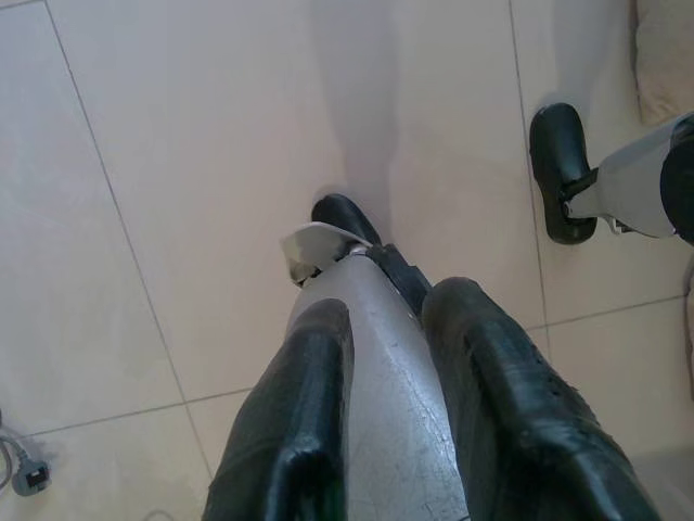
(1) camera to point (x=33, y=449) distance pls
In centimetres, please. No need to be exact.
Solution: 70
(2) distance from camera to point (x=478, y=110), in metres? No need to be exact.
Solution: 0.59
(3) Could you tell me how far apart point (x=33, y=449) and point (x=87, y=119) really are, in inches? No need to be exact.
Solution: 21
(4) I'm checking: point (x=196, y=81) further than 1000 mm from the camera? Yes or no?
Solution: No.
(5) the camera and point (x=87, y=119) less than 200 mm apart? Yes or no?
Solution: No.
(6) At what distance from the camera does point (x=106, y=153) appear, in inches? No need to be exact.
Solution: 24
